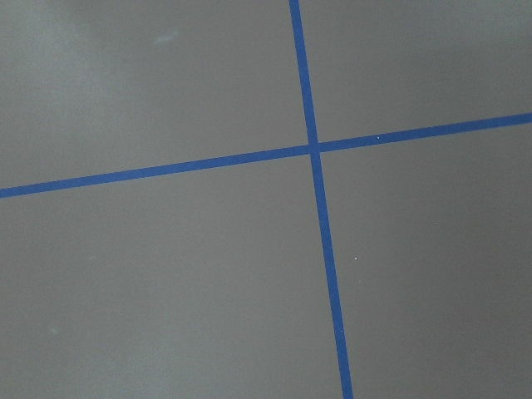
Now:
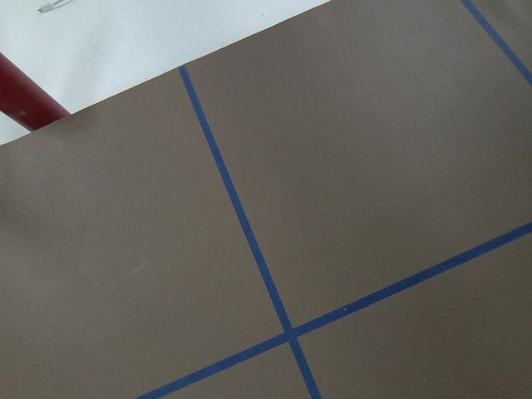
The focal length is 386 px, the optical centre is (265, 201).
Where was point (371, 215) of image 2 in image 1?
[442, 44]
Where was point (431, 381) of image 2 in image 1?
[442, 226]
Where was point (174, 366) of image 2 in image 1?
[186, 149]
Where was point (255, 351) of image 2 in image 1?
[273, 154]
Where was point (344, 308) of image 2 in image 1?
[378, 136]
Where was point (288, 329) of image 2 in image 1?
[313, 142]
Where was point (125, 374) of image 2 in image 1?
[134, 144]
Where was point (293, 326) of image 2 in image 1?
[320, 140]
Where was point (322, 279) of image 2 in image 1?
[365, 101]
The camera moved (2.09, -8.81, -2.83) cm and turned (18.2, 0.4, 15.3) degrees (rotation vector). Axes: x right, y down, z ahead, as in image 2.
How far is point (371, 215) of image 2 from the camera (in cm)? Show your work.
In image 1: (442, 44)
Lens distortion: small
Without the rotation = (442, 44) rotated by (-18.2, -0.4, -15.3) degrees = (396, 137)
Parallax in y = 137 - 215 = -78 px
Pixels from centre = 137 - 201 = -64 px
Depth = (focal length · move down - pixels from centre · move ahead) / parallax = (386 · (-8.81) - (-64) · (-2.83)) / (-78) = (-3400.66 - 181.12) / (-78) = -3581.78 / (-78) = 45.9 cm
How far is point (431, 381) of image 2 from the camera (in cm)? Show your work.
In image 1: (442, 226)
Lens distortion: small
Without the rotation = (442, 226) rotated by (-18.2, -0.4, -15.3) degrees = (465, 302)
Parallax in y = 302 - 381 = -79 px
Pixels from centre = 302 - 201 = 101 px
Depth = (focal length · move down - pixels from centre · move ahead) / parallax = (386 · (-8.81) - 101 · (-2.83)) / (-79) = (-3400.66 - (-285.83)) / (-79) = -3114.83 / (-79) = 39.4 cm
